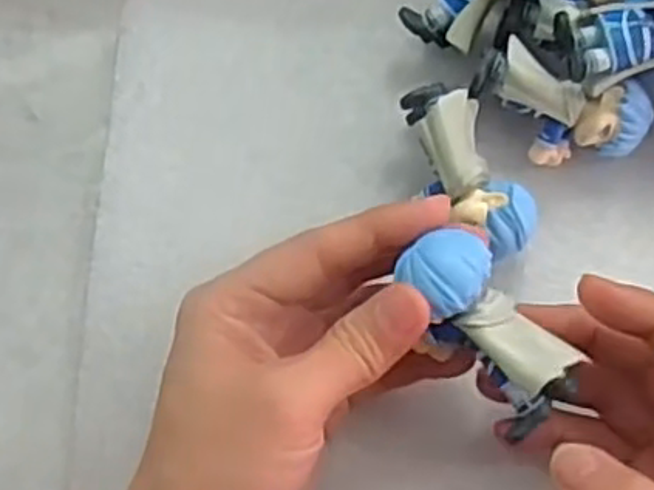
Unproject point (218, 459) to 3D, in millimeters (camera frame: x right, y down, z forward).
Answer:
(-29, 57, 250)

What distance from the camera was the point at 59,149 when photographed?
0.350 meters

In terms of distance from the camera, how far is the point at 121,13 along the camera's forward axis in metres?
0.356

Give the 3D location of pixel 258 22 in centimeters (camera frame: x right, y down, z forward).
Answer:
(-2.6, -8.5, 36.0)

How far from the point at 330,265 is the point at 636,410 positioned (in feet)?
0.355

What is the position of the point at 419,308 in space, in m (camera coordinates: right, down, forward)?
(0.026, 0.018, 0.264)

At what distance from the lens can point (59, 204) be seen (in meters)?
0.342

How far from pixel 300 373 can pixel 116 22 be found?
17.5 cm

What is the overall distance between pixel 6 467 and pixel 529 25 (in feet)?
0.772

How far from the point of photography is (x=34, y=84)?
357 mm

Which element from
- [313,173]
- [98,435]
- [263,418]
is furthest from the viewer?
[313,173]

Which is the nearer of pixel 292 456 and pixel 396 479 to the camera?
pixel 292 456

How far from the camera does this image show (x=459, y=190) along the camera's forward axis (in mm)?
317

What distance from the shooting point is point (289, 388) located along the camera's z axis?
0.823ft

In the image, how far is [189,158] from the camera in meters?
0.341

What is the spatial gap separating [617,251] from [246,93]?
0.146m

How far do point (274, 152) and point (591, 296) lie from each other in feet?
0.419

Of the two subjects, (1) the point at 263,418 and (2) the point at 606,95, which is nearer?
(1) the point at 263,418

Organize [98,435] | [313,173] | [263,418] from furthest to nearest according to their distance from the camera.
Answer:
[313,173]
[98,435]
[263,418]

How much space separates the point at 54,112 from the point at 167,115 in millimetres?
45

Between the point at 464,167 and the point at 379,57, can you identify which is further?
the point at 379,57

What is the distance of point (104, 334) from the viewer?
31.9 cm

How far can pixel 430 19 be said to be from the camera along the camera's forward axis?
338 millimetres
